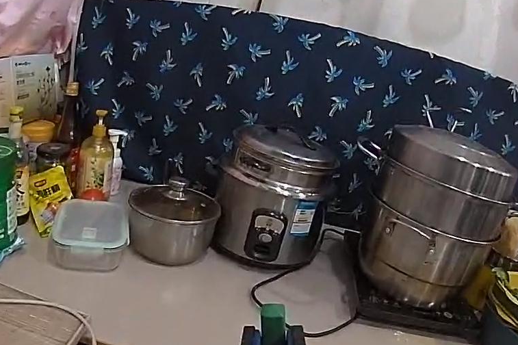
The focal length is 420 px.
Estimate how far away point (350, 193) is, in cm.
109.8
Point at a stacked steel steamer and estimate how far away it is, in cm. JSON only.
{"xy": [436, 209], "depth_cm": 70.5}
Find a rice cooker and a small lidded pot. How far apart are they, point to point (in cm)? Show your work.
Rice cooker: at (272, 201), depth ≈ 80.6 cm
Small lidded pot: at (173, 214), depth ≈ 78.1 cm
Gap across the image ≈ 18.8 cm
Depth gap = 80.6 − 78.1 = 2.5 cm
Straight-line distance = √(gap across the image² + depth gap²) = √(18.8² + 2.5²) = 19.0 cm
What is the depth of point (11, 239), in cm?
67.4
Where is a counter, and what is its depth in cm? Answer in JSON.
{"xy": [202, 311], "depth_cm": 70.8}
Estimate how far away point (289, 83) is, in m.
0.985
